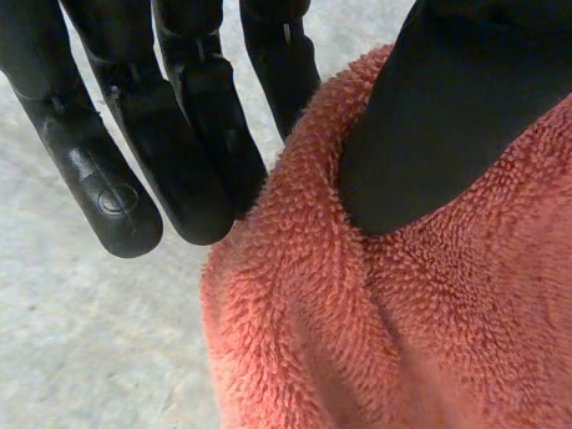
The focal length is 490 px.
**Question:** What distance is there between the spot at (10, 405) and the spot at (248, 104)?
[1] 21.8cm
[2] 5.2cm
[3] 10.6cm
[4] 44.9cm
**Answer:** [4] 44.9cm

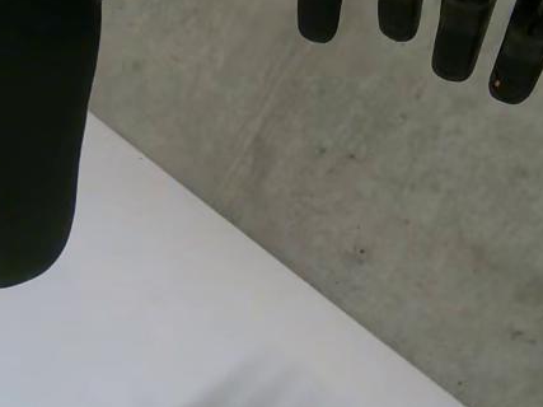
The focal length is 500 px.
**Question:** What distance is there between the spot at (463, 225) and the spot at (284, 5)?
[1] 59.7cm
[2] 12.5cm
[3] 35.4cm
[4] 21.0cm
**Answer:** [3] 35.4cm

